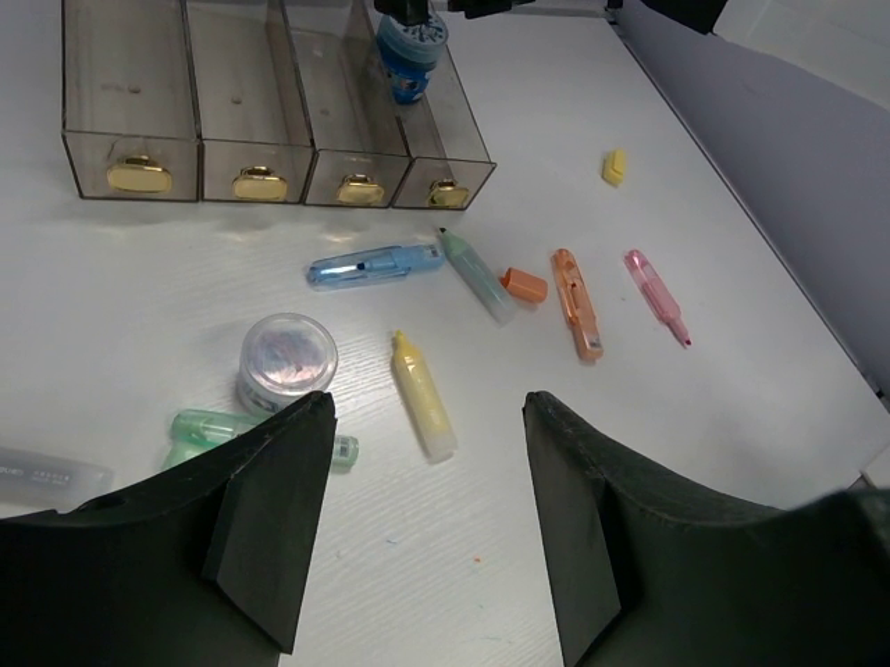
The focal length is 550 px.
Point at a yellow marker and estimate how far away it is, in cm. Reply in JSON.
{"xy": [409, 364], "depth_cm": 41.5}
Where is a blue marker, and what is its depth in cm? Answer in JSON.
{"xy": [391, 263], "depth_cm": 44.7}
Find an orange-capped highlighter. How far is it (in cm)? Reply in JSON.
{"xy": [570, 284], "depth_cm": 52.3}
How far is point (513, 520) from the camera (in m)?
0.404
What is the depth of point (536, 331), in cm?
49.2
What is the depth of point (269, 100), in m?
0.484
